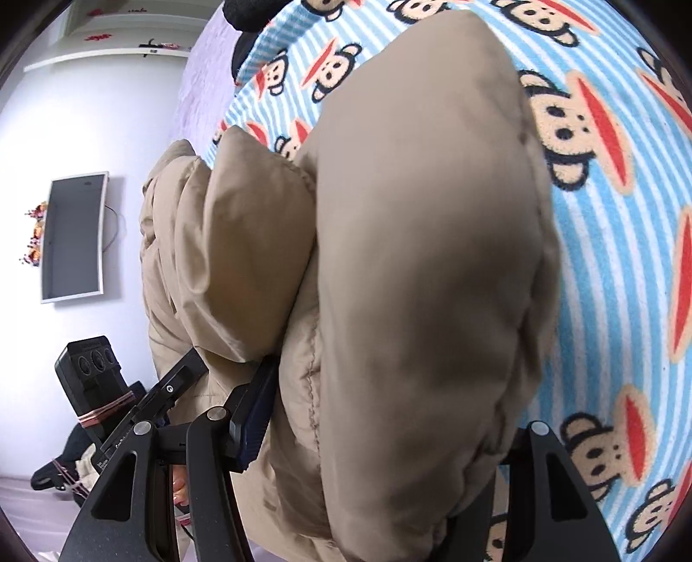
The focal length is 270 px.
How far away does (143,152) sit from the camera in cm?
120.3

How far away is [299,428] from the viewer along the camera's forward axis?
95mm

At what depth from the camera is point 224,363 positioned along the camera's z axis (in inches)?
4.48

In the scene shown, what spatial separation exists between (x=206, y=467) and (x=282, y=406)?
0.052 m

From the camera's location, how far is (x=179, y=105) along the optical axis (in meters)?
0.694

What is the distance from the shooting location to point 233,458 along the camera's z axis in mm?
61

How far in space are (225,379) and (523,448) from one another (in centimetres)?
12.2

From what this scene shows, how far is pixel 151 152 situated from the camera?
1.242m

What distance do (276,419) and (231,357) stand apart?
35 mm

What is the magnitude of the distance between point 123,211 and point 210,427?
1.778 metres

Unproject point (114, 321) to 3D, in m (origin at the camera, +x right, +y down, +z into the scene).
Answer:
(-1.334, 0.152, 1.165)

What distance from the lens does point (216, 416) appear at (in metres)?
0.074

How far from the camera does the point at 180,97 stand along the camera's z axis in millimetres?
707

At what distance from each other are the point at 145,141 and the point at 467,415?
2.033 m

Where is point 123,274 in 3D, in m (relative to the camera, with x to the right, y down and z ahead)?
(-1.285, -0.131, 1.207)

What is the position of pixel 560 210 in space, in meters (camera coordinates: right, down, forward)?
(0.096, -0.037, 0.082)

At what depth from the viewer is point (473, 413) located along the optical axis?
50 millimetres
